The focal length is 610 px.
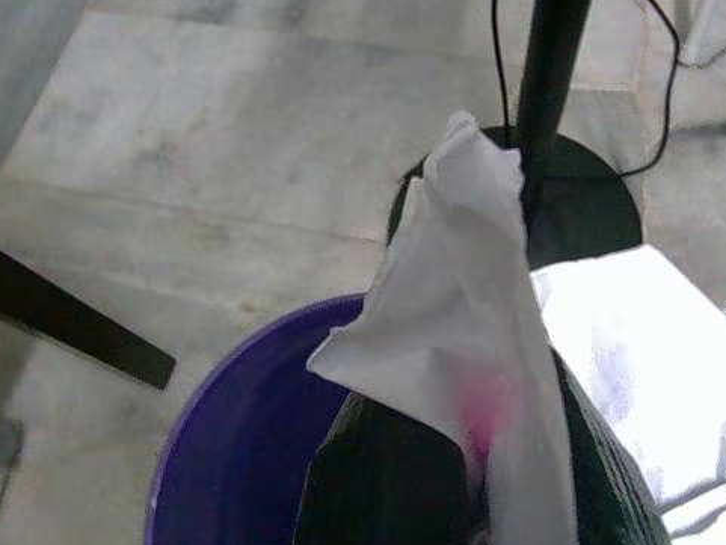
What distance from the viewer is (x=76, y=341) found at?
1.719ft

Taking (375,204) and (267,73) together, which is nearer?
(375,204)

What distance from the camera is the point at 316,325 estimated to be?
396 mm

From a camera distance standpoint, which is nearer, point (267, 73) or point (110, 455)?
point (110, 455)

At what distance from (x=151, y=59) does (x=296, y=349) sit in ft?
2.056

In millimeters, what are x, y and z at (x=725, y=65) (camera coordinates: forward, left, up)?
(759, -458, 262)

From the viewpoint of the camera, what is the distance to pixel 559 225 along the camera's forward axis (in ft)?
2.225

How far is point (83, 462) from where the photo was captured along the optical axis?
669mm

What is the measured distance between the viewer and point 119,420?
68.2 cm

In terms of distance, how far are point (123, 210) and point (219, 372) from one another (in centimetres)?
49.2

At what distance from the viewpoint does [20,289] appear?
1.467 ft

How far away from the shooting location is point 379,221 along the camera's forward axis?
73.2 cm

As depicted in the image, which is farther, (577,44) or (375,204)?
(375,204)

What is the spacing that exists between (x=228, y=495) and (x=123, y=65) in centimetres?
67.8

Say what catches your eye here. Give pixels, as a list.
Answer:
- white tissue (467,329)

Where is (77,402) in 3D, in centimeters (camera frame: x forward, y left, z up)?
(69.6, 31.6, -14.5)

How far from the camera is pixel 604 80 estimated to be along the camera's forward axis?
0.771 m

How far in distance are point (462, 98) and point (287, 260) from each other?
11.90 inches
